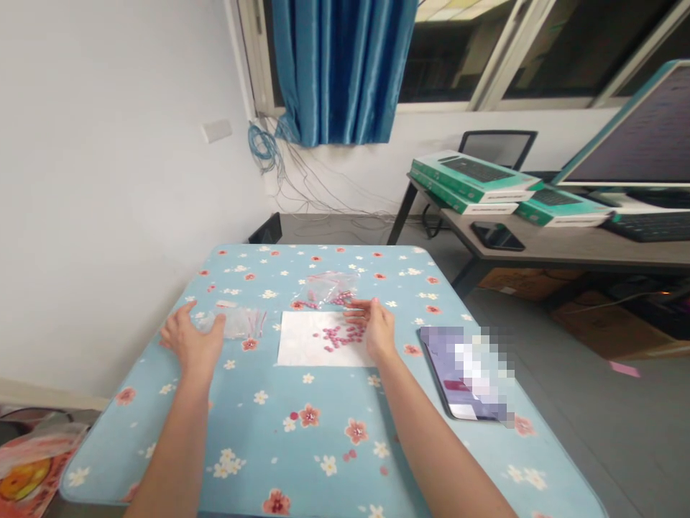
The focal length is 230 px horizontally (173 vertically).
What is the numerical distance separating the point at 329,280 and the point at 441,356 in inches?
10.36

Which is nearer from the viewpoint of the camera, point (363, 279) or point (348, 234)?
point (363, 279)

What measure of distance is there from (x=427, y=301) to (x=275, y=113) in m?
1.959

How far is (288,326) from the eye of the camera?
421mm

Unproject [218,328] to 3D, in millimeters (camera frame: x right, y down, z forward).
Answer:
(-190, 140, 316)

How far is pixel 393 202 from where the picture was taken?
2215 millimetres

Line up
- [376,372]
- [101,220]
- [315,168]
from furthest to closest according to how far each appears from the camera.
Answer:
[315,168] > [101,220] > [376,372]

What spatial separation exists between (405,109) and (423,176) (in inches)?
45.76

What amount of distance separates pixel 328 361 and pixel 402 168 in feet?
6.759

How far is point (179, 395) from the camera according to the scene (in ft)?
0.807

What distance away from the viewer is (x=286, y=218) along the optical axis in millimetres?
2119

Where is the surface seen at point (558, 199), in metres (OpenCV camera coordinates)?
(0.606, -0.231, 0.800)

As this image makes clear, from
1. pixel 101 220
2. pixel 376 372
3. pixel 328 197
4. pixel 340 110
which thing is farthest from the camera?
pixel 328 197

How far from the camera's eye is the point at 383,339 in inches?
14.43

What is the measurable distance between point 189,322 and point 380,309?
0.300 meters

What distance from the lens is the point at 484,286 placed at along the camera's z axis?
1.578 metres

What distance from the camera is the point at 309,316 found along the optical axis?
0.445 metres

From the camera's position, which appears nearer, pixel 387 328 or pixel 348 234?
pixel 387 328

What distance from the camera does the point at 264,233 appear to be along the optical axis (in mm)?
1354

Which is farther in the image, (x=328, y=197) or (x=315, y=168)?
(x=328, y=197)

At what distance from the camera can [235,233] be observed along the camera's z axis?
1.274 metres

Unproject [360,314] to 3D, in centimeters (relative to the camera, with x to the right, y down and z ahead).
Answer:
(2.6, 13.8, 43.7)

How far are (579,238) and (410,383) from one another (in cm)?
65.7
